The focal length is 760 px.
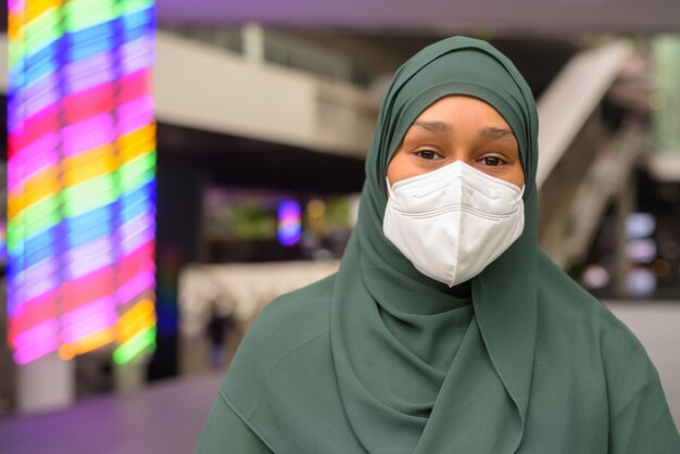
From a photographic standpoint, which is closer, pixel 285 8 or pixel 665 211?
pixel 285 8

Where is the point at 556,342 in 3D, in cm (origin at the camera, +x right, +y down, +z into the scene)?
(33, 18, 115)

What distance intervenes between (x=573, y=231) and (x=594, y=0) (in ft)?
18.2

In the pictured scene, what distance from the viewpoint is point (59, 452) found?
384 cm

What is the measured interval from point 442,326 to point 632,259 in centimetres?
2079

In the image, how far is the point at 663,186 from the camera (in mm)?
19844

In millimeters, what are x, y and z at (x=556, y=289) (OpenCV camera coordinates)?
(354, 102, 1242)

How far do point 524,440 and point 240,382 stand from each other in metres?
0.43

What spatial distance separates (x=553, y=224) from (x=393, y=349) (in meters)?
8.97

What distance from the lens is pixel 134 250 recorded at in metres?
4.76

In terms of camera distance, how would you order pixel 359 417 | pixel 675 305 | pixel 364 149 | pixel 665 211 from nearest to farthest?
1. pixel 359 417
2. pixel 675 305
3. pixel 364 149
4. pixel 665 211

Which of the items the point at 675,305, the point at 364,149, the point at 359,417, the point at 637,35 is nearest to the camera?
the point at 359,417

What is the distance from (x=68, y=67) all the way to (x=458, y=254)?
3.95 meters

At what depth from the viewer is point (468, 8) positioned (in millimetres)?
4918

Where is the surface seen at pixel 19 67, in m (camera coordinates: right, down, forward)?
(-1.84, -0.91, 4.36)

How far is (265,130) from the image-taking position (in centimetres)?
970

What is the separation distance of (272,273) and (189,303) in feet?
6.20

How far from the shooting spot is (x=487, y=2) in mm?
4926

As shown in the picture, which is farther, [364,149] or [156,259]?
[364,149]

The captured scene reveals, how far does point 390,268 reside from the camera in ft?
3.87

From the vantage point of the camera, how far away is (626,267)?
16.8 m

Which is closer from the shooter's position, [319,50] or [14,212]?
[14,212]

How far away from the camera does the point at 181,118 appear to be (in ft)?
26.7
